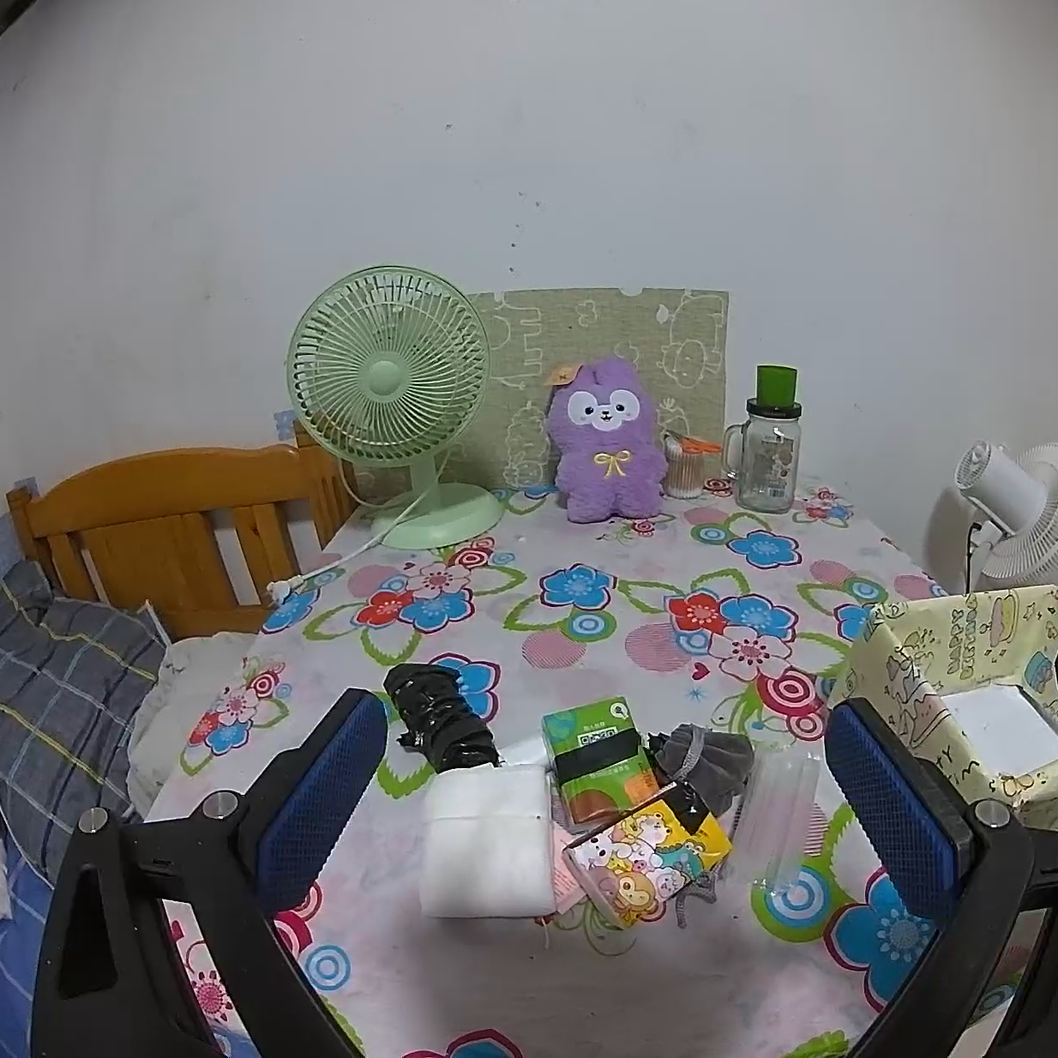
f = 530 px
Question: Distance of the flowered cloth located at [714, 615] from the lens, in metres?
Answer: 0.474 m

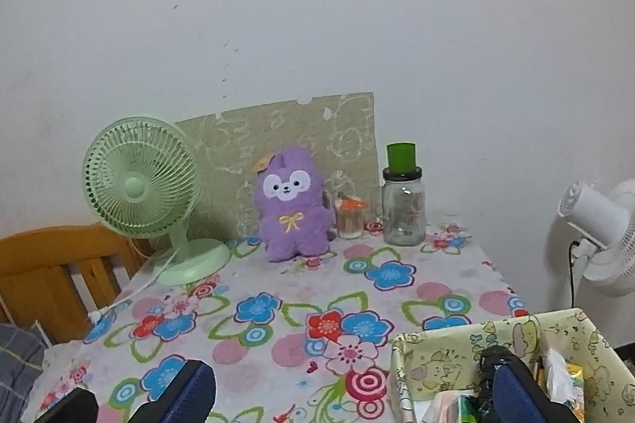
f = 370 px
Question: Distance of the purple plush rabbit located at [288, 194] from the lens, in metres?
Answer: 0.670 m

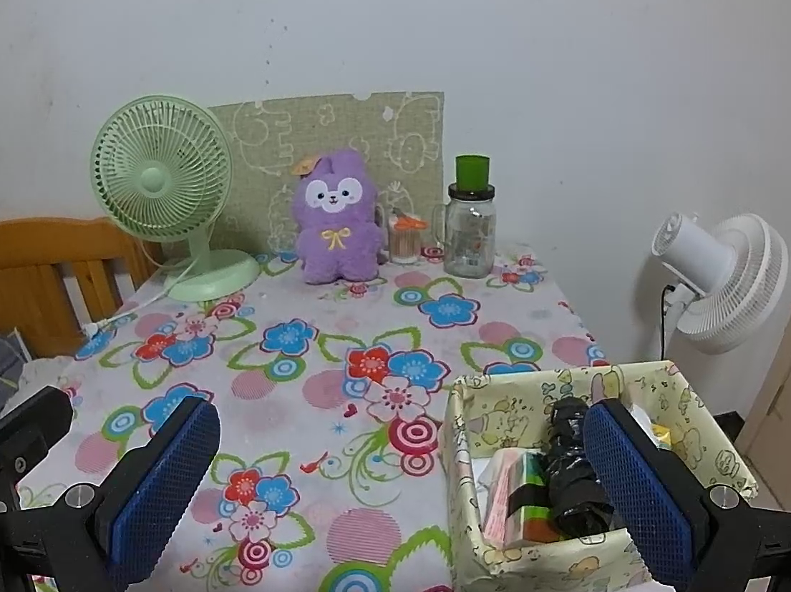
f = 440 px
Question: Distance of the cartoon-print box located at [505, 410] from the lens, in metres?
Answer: 0.333 m

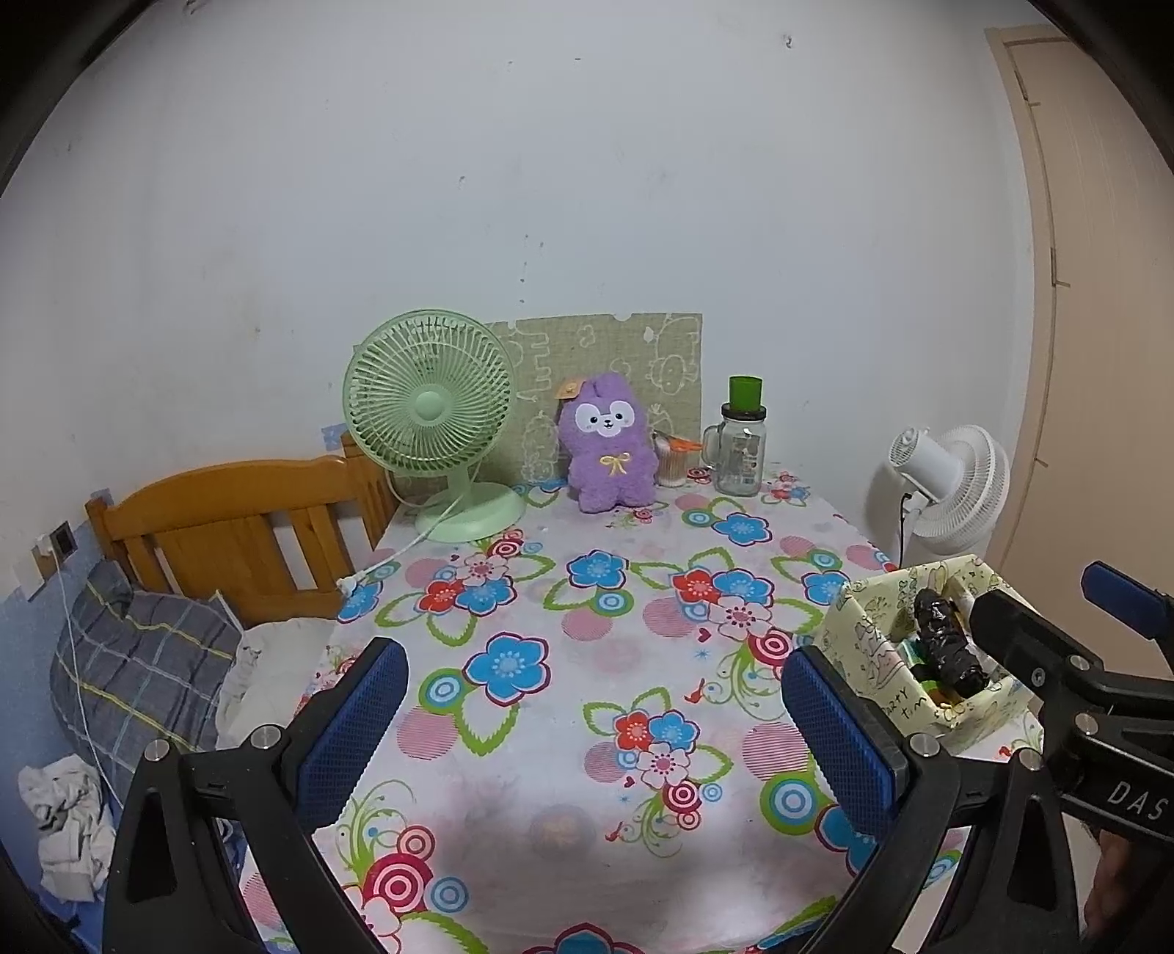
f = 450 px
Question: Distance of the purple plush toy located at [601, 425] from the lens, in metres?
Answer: 0.682 m

